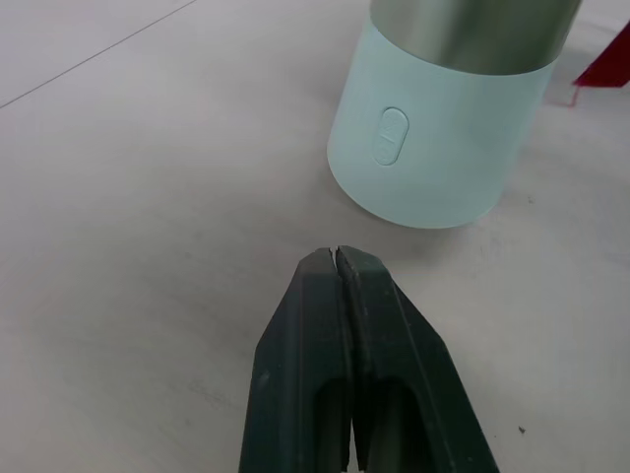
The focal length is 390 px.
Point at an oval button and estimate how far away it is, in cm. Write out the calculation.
Location: (395, 123)
Endpoints: (381, 163), (399, 109)
Apparent size = √((399 - 381)² + (163 - 109)²) = 57 px
Actual size ≈ 2.2 cm
Depth = focal length · actual size / apparent size = 390 · 2.2 / 57 = 15.1 cm
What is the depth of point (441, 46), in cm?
11.7
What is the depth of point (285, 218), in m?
0.177
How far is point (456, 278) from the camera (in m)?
0.164
